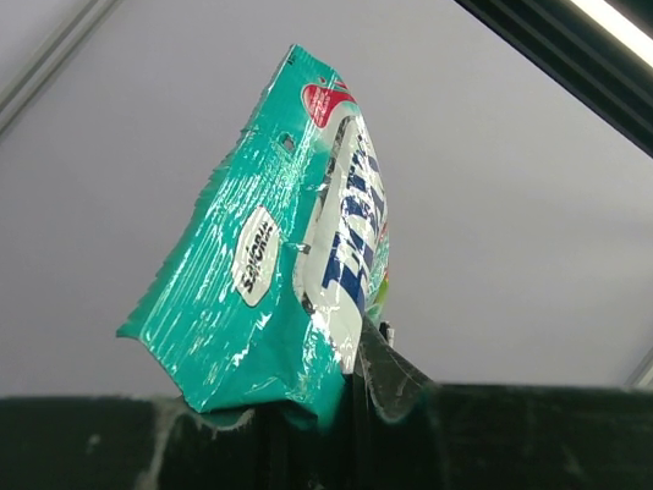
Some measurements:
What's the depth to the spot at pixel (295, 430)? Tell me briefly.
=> 8.2 centimetres from the camera.
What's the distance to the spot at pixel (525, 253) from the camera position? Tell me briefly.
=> Looks like 71.7 centimetres.
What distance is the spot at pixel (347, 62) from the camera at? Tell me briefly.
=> Roughly 72.9 centimetres.
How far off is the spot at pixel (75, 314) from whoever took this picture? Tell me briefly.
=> It's 71.3 centimetres away.
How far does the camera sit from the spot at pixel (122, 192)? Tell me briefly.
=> About 72.9 centimetres.
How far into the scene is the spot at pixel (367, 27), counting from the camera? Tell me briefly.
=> 72.9 centimetres, roughly.
